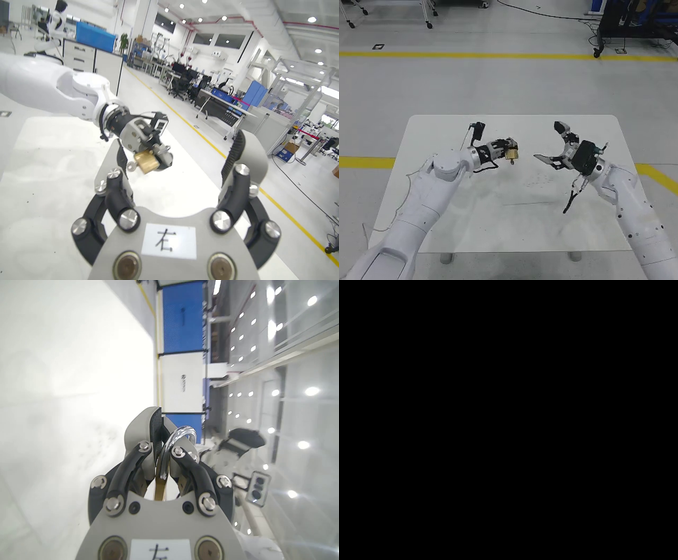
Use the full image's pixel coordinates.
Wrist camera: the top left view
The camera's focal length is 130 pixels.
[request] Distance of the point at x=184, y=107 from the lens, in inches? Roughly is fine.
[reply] roughly 159 in
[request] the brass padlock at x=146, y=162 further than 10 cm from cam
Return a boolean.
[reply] true
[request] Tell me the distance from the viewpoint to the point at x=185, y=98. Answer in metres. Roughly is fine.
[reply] roughly 5.06 m
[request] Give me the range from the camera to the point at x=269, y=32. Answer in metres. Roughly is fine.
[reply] roughly 3.83 m
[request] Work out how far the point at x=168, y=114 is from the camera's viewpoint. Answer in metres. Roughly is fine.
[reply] roughly 3.10 m
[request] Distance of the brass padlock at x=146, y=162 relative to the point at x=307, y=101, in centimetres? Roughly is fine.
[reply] roughly 335 cm
